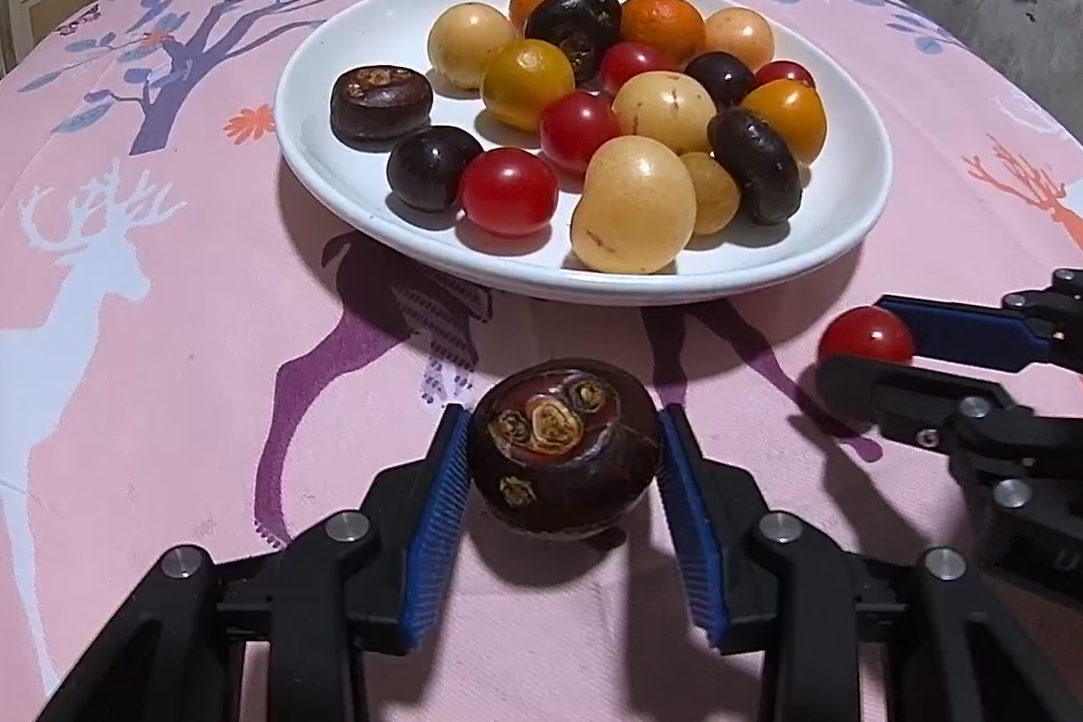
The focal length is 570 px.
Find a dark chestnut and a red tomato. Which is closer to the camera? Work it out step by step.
Dark chestnut: pixel (562, 441), depth ≈ 10.5 cm
Red tomato: pixel (511, 188), depth ≈ 16.4 cm
Depths: 10.5 < 16.4
Answer: dark chestnut
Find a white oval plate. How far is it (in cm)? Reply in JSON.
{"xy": [388, 27], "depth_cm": 25.7}
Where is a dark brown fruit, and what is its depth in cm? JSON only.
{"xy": [374, 101], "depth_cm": 19.7}
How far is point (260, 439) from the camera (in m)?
0.14
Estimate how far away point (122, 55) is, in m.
0.30
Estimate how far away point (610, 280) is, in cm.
13.5
